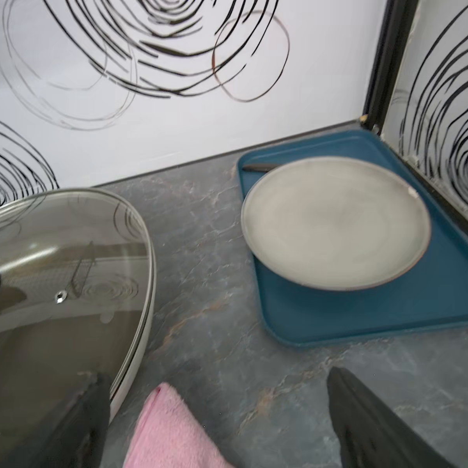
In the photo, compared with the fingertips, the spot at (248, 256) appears higher.
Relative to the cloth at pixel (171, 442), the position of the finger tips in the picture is higher.
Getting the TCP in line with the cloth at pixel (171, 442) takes 3.7 centimetres to the left and 12.7 centimetres down.
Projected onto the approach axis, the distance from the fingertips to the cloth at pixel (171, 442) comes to 4.5 centimetres.
